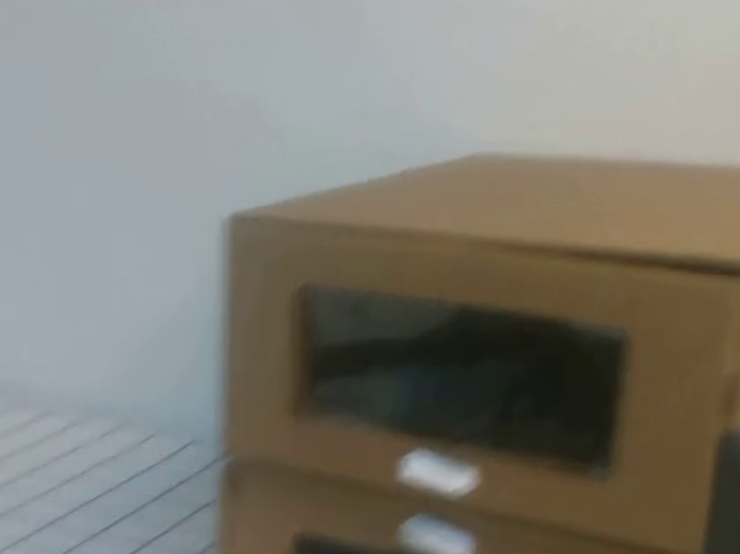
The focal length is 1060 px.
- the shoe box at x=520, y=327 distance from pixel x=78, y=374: 73.8 centimeters.
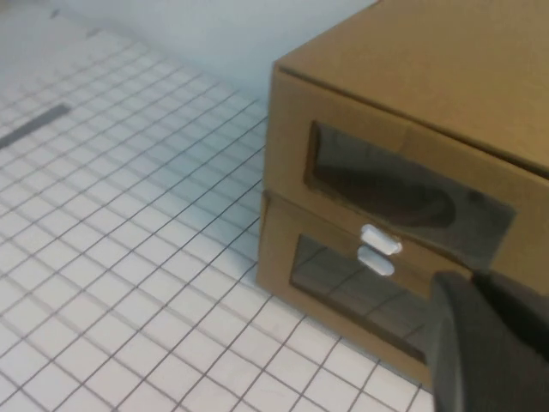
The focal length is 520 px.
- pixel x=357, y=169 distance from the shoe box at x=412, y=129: 7.0 centimeters.
